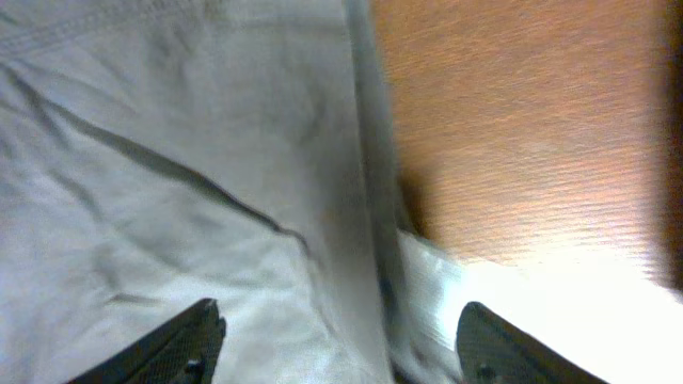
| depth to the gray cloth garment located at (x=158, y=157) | 7.0 inches |
